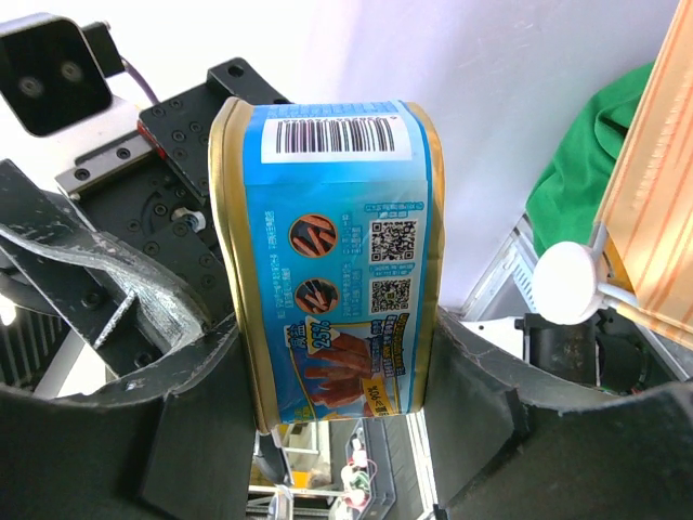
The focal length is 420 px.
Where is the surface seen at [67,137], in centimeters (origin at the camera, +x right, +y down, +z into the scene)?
(-12.6, -5.6, 18.8)

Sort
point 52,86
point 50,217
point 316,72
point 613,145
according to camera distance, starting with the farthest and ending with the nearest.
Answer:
point 316,72, point 613,145, point 52,86, point 50,217

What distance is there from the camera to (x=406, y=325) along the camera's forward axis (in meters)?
0.109

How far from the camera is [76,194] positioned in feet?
0.586

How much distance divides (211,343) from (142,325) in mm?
69

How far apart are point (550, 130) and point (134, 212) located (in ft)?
2.025

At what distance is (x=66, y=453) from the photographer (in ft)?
0.149

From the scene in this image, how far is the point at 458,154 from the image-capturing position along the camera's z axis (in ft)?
2.116

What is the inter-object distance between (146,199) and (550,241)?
53.9 centimetres

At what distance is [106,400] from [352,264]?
5.5 cm

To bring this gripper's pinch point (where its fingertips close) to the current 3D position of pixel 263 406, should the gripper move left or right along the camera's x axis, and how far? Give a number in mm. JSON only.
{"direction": "left", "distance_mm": 21}

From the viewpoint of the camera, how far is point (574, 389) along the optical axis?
7.1 centimetres

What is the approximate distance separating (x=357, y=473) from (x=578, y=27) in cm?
273.0

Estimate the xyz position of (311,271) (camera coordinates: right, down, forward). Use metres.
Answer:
(-0.008, 0.002, 0.099)

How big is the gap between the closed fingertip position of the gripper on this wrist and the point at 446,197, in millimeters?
582

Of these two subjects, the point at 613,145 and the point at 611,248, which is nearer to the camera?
the point at 611,248

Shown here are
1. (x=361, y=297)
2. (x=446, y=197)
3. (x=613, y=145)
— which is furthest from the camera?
(x=446, y=197)

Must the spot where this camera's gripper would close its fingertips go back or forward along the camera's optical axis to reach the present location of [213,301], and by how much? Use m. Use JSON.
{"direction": "forward", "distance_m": 0.032}

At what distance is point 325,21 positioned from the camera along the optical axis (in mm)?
520

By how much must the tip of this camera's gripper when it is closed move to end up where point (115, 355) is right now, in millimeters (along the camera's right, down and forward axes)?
(-84, 18, 7)

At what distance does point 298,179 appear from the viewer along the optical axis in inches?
3.53

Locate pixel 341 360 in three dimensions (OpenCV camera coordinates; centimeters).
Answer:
(-0.1, 2.6, 11.3)

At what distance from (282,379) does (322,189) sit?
0.055m

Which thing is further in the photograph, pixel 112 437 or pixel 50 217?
pixel 50 217

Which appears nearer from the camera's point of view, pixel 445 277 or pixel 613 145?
pixel 613 145

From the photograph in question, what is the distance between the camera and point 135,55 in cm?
53.5

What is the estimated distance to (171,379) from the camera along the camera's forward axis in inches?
3.08
